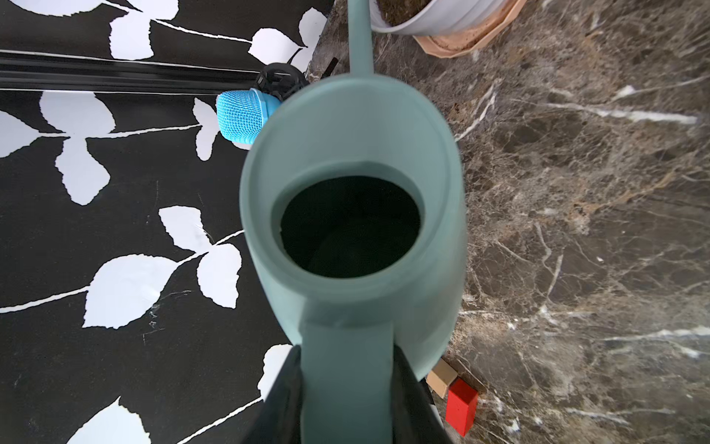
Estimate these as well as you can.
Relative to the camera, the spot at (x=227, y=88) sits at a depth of 47.1 cm.
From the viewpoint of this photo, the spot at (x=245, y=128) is 22.1 cm away.
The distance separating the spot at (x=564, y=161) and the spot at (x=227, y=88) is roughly 52.3 cm.
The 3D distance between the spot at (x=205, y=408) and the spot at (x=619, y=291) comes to 46.1 cm.
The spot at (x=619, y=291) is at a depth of 20.8 cm.
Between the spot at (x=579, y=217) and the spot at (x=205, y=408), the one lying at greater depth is the spot at (x=205, y=408).
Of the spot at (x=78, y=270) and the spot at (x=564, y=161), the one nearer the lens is the spot at (x=564, y=161).
